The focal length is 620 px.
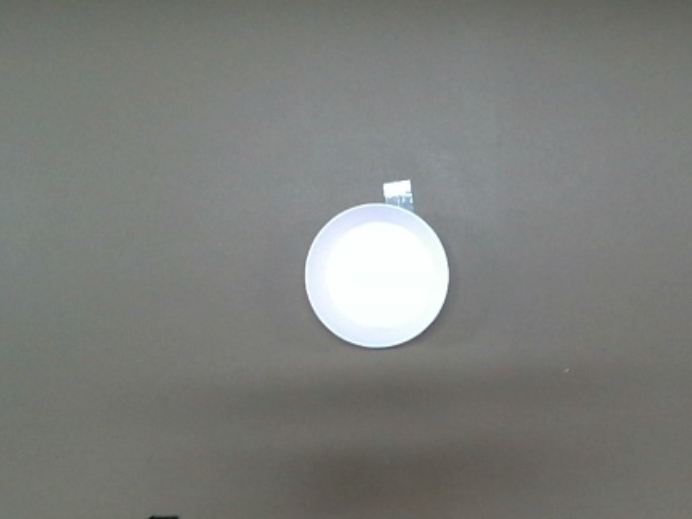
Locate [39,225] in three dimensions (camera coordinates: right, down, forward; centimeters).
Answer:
(-27.5, -2.9, 58.8)

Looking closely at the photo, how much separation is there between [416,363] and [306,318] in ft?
0.354

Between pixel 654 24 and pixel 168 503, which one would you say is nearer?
pixel 654 24

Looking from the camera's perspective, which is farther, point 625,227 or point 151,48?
point 151,48

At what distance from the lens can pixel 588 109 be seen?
533 mm

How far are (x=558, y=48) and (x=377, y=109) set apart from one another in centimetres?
16.6

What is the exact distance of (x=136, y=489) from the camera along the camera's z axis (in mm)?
586

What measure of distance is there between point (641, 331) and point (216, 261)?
1.276 ft

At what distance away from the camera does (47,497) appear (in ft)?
1.953

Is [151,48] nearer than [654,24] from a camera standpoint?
No

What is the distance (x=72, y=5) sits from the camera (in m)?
0.580

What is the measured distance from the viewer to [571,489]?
1.779ft

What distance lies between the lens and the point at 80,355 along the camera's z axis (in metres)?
0.588

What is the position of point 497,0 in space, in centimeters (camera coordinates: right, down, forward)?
(13.3, -22.5, 54.1)

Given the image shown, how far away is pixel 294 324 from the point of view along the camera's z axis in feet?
1.859

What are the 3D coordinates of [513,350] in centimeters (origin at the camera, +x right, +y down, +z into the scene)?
(15.2, 8.2, 54.6)

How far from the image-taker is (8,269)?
593mm

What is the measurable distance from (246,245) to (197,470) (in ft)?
0.705

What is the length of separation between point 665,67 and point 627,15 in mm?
57

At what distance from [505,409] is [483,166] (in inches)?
8.67

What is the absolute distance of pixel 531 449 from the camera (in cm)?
54.6
